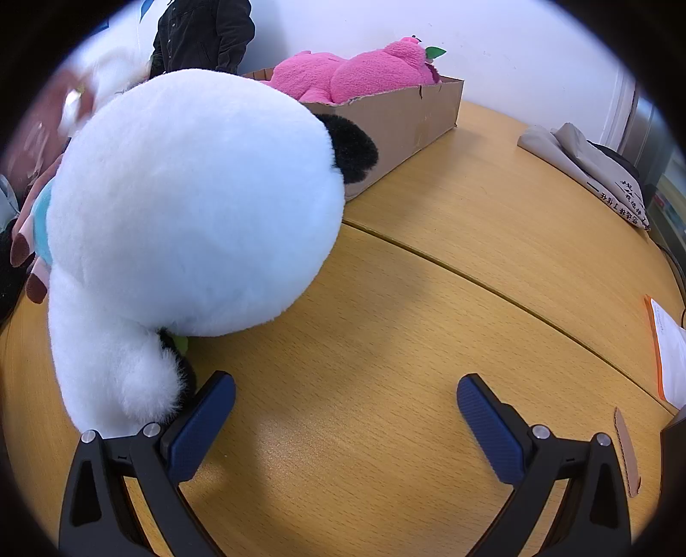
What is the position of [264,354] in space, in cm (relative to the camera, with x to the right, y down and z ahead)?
(-3.7, 2.7, 11.8)

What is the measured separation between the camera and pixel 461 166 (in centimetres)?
24.2

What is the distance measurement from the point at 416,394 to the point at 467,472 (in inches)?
1.73

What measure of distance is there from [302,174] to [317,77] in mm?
314

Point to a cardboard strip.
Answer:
(626, 450)

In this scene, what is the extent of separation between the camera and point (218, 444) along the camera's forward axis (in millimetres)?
92

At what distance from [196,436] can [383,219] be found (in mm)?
166

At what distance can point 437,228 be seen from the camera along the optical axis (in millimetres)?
174

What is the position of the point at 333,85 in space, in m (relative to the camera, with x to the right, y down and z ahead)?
(-0.013, -0.260, 0.249)

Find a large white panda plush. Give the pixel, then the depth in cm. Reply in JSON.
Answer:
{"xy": [193, 214], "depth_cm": 5.9}

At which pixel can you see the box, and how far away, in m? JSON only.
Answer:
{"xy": [407, 124], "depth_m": 0.204}

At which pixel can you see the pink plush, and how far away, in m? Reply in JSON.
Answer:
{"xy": [356, 73], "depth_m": 0.225}

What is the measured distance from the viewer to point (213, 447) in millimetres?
90

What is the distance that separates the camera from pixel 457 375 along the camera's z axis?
111 millimetres

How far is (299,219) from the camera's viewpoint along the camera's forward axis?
78mm

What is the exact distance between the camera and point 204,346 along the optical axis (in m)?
0.119

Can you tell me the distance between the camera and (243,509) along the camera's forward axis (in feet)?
0.247

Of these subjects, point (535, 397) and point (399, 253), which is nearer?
point (535, 397)

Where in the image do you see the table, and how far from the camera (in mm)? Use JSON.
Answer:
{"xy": [429, 321], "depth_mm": 129}

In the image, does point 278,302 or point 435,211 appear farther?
point 435,211
